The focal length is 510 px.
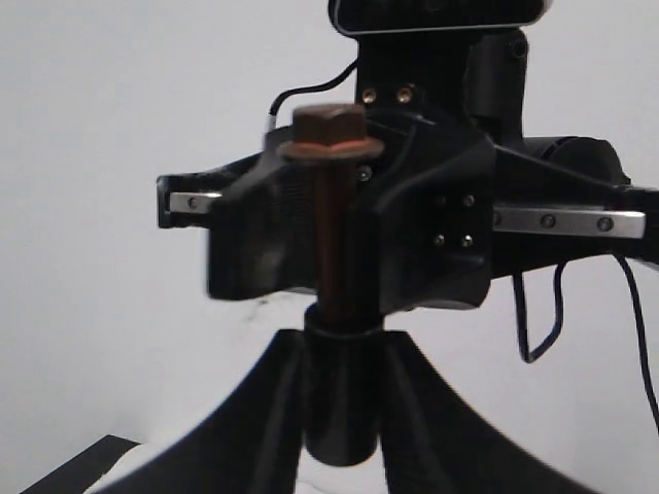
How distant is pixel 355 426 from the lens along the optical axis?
0.108 m

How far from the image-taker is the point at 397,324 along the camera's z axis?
0.652 m

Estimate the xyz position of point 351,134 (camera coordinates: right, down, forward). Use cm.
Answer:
(0.4, -1.7, 9.4)

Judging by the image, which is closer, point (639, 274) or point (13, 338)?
point (639, 274)

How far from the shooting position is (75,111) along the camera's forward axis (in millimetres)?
709

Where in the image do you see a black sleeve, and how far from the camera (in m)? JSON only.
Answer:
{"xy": [338, 396], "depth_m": 0.106}

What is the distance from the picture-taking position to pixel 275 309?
70.2cm

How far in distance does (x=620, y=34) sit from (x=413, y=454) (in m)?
0.577

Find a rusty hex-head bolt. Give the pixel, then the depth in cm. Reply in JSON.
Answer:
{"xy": [330, 221], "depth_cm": 9.8}

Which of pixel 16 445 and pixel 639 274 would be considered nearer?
pixel 639 274

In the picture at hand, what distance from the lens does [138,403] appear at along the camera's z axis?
31.17 inches

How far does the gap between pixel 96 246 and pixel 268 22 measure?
1.337 feet

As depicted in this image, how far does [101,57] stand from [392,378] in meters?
0.711

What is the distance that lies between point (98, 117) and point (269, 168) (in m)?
0.667

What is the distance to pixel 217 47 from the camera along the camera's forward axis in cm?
63.5

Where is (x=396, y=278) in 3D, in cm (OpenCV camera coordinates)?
(1.5, 1.2, 11.7)

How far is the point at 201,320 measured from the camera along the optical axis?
733mm

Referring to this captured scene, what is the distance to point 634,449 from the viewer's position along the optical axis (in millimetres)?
611

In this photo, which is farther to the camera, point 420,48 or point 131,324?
point 131,324
